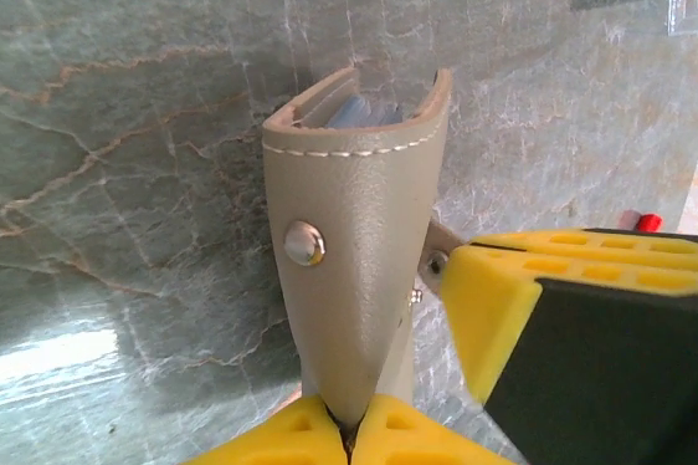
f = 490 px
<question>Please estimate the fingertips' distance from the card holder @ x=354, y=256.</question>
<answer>3.9 centimetres</answer>
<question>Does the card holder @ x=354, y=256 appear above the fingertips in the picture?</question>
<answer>yes</answer>
